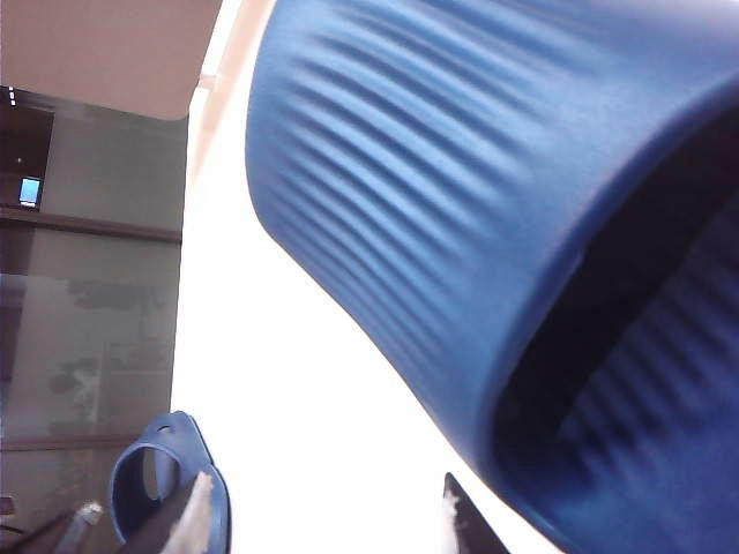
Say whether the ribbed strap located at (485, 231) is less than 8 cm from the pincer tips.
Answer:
yes
